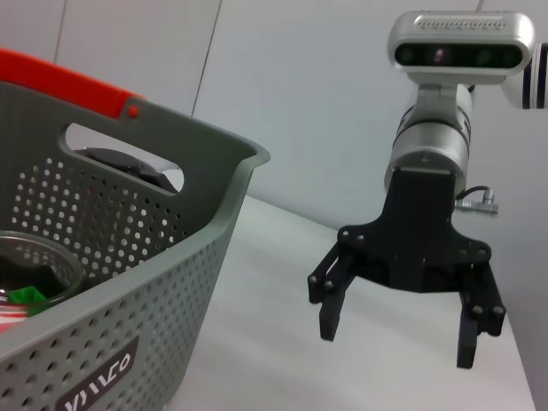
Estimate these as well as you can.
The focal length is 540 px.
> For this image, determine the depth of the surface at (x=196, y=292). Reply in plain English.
Depth: 32.9 centimeters.
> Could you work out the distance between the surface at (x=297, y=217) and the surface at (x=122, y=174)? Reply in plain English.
Around 48.0 centimeters, point to point.
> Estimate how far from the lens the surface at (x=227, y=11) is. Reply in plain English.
The camera is 84.3 centimeters from the surface at (x=227, y=11).
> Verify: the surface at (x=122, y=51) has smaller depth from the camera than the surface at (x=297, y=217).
yes
